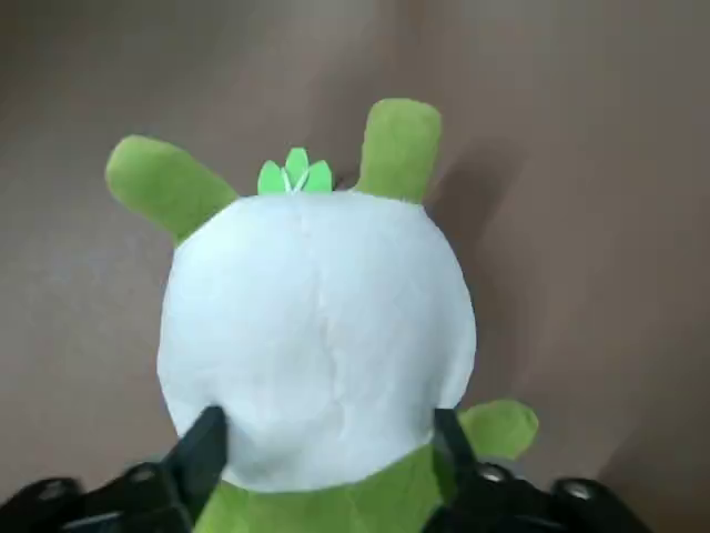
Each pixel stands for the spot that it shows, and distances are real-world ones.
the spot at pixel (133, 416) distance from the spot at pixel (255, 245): 15.3 cm
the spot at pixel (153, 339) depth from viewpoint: 23.5 cm
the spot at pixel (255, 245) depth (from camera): 14.2 cm
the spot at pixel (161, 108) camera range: 24.7 cm
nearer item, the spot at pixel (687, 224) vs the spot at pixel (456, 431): the spot at pixel (456, 431)
